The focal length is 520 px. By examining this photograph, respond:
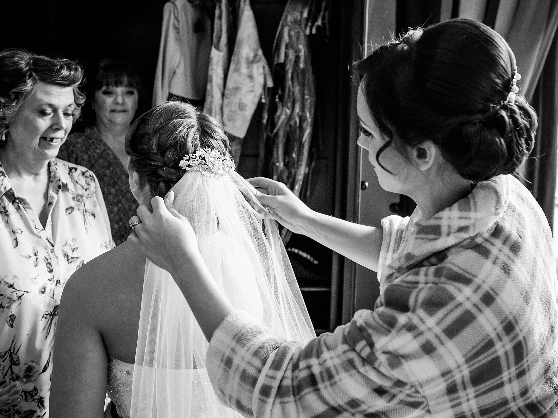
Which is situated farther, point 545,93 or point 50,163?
point 545,93

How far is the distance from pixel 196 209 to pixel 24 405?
80cm

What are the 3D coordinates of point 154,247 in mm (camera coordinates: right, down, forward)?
(-224, 69, 944)

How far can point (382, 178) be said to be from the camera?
3.12ft

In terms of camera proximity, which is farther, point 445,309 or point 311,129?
point 311,129

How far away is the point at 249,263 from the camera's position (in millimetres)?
1244

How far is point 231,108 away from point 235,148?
19 centimetres

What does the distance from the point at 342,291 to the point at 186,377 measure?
56.4 inches

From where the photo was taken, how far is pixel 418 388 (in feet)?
2.55

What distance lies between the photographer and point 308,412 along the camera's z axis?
80cm

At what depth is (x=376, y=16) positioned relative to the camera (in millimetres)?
2835

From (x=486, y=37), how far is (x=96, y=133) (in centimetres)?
198

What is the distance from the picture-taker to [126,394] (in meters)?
1.18

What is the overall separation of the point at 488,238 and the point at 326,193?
1787mm

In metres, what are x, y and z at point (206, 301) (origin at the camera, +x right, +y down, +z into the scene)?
(-0.12, 0.15, 0.87)

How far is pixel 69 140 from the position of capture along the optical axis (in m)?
2.37

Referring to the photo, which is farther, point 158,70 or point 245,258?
point 158,70

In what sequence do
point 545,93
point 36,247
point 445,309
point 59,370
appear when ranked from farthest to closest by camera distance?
1. point 545,93
2. point 36,247
3. point 59,370
4. point 445,309

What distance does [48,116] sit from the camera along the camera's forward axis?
1.68 m

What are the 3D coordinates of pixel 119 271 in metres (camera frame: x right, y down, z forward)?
(-0.35, 0.14, 1.14)

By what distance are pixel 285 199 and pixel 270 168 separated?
108 cm

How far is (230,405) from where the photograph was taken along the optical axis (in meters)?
0.86

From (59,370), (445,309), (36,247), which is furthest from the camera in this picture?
(36,247)
